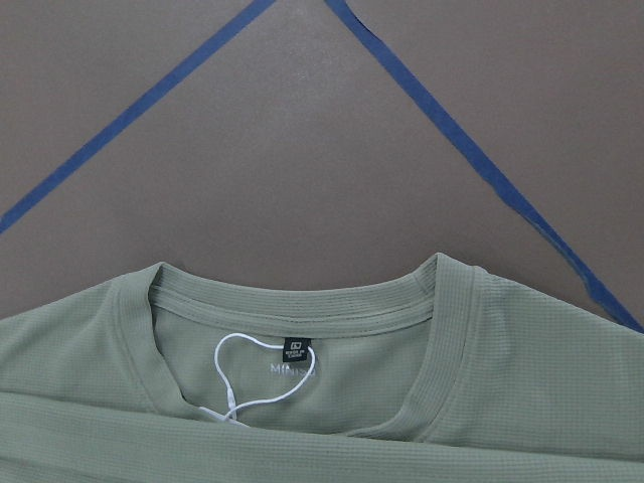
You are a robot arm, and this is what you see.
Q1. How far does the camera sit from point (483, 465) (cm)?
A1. 23 cm.

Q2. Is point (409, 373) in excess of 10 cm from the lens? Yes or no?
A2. Yes.

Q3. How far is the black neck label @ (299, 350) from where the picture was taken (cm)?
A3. 26 cm.

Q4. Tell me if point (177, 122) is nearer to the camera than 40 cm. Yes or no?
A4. Yes.

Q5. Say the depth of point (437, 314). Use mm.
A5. 251 mm.

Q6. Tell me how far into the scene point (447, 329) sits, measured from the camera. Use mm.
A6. 249 mm.

